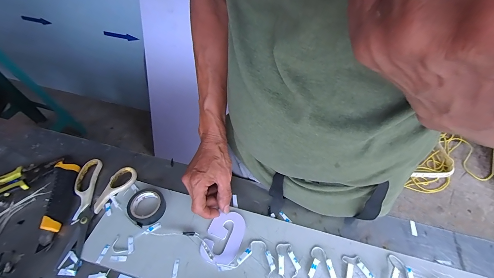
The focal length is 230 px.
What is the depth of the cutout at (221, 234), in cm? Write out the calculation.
Edges: (235, 212), (213, 263)
Actual size across the line of sight ~ 9.0 cm
Size in the image = sqrt((235 - 213)**2 + (263 - 212)**2) = 56 px
Distance = focal length * actual size / size in the image = 230 * 9.0 / 56 = 37.0 cm
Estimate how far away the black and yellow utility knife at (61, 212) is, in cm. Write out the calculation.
Edges: (67, 163), (45, 250)
Actual size across the line of sight ~ 15.5 cm
Size in the image = sqrt((67 - 45)**2 + (250 - 163)**2) = 90 px
Distance = focal length * actual size / size in the image = 230 * 15.5 / 90 = 39.6 cm
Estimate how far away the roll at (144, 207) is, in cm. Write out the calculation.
Edges: (126, 207), (166, 207)
Actual size across the line of sight ~ 6.7 cm
Size in the image = 166 - 126 = 40 px
Distance = focal length * actual size / size in the image = 230 * 6.7 / 40 = 38.5 cm
